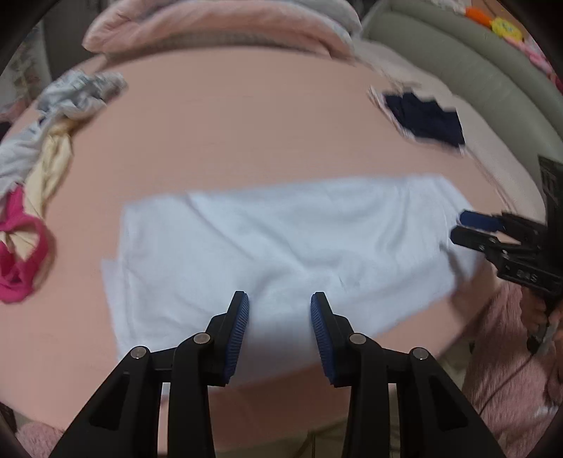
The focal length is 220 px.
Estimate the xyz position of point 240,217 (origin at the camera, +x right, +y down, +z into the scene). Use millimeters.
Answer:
(-31, -19, 174)

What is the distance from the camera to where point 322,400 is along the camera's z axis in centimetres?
12.2

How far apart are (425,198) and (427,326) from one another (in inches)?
6.27

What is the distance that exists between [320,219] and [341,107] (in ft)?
0.856

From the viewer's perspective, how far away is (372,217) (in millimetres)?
196

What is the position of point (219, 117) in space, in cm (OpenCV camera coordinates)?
(-7.8, -16.4, 24.8)

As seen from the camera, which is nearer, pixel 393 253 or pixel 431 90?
pixel 393 253

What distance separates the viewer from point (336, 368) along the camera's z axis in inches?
2.65

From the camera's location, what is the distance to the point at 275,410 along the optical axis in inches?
4.51

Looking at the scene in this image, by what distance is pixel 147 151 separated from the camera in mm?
204

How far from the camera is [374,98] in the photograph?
0.356m

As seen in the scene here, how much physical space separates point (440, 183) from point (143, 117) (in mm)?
455

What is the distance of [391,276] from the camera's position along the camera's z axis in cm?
16.8

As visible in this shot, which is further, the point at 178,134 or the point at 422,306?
the point at 178,134

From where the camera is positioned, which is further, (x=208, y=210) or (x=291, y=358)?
(x=208, y=210)

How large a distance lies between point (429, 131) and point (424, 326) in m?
0.344

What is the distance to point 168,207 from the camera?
0.564 feet

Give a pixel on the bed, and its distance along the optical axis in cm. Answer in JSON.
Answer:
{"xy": [246, 123], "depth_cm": 24.7}
